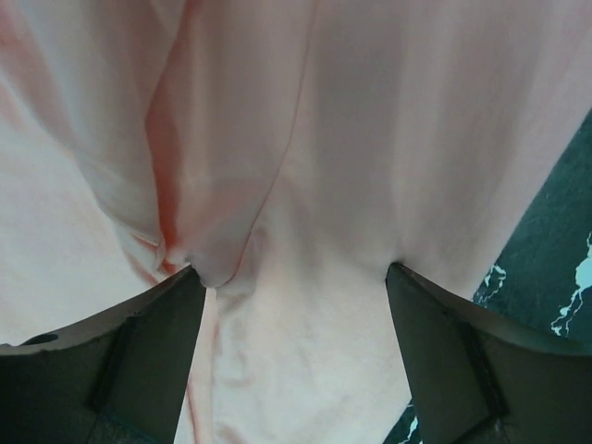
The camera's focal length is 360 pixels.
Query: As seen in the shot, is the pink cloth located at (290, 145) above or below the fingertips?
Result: above
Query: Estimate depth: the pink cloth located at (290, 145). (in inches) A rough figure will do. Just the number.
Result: 5
